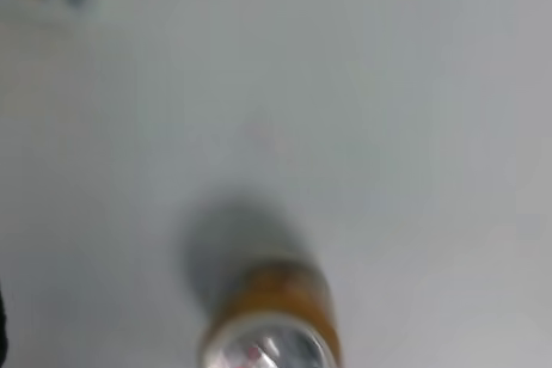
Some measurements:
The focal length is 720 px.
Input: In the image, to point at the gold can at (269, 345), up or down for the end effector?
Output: down
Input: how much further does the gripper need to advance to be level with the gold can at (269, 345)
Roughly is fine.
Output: 0.14 meters
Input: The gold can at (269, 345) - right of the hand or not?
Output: no
